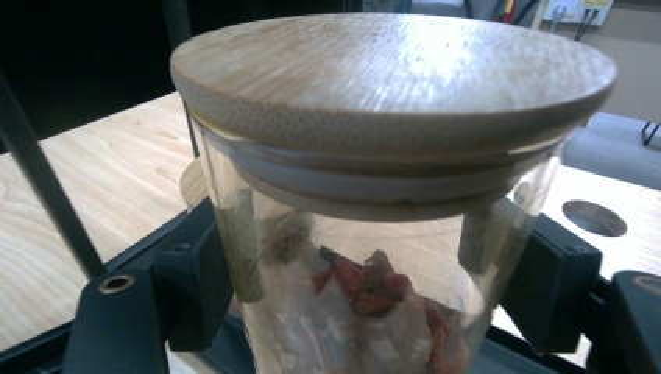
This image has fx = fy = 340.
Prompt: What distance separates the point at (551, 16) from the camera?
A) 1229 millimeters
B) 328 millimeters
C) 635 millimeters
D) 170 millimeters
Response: A

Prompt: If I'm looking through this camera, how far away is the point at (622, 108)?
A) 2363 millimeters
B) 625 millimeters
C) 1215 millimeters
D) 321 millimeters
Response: C

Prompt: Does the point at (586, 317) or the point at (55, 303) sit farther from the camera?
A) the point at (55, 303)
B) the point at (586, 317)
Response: A

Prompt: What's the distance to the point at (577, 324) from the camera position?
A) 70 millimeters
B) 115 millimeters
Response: A

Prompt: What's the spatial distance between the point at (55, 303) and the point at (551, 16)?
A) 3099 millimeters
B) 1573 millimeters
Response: B

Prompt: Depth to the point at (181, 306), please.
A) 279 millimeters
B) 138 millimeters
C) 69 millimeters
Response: C

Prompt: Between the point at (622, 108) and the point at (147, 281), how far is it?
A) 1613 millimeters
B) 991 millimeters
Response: A

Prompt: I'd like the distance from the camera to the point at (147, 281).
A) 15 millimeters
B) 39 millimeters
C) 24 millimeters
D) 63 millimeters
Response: D

